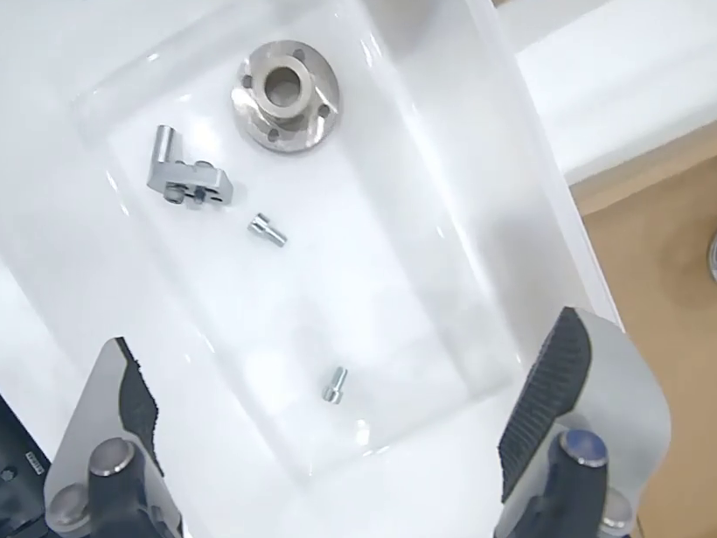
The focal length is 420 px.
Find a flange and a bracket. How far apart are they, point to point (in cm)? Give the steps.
Flange: pixel (286, 96), depth ≈ 21.8 cm
Bracket: pixel (188, 169), depth ≈ 22.6 cm
Offset in the image plane ≈ 6.6 cm
Depth offset = 22.6 - 21.8 = 0.8 cm
Distance = √(offset in the image plane² + depth offset²) = √(6.6² + 0.8²) = 6.6 cm
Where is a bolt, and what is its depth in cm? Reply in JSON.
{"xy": [268, 230], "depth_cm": 24.6}
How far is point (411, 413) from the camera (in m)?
0.273
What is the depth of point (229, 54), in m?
0.227
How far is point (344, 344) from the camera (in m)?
0.262
